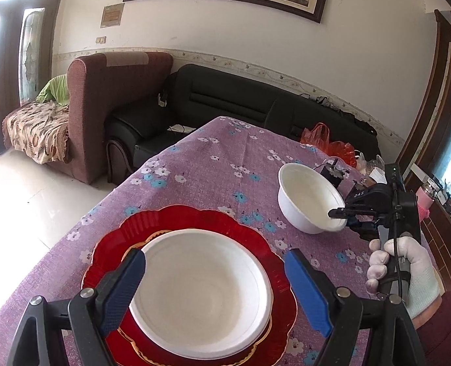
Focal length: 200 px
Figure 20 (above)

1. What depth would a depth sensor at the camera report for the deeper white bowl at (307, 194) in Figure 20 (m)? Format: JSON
{"value_m": 0.369}
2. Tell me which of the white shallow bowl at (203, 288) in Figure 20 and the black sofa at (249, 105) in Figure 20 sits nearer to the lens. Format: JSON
{"value": "white shallow bowl"}
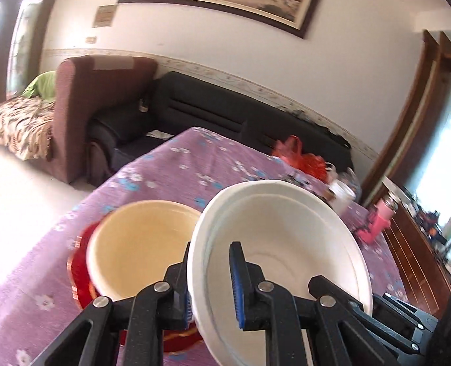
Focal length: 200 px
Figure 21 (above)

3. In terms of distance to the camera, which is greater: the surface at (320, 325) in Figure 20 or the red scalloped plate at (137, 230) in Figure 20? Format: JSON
{"value": "red scalloped plate at (137, 230) in Figure 20"}
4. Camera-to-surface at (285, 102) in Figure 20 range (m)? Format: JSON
{"value_m": 1.361}
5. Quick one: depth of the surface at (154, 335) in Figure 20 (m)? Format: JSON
{"value_m": 0.107}
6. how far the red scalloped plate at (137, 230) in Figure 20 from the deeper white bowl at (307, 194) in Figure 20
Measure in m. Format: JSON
{"value_m": 0.308}
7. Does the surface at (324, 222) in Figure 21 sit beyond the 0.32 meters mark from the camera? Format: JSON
{"value": false}
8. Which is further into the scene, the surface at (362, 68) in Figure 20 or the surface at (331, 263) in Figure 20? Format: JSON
{"value": "surface at (362, 68) in Figure 20"}
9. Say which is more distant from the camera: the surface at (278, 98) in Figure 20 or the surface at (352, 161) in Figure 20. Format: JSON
{"value": "surface at (278, 98) in Figure 20"}
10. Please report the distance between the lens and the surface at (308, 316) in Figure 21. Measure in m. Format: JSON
{"value_m": 0.062}
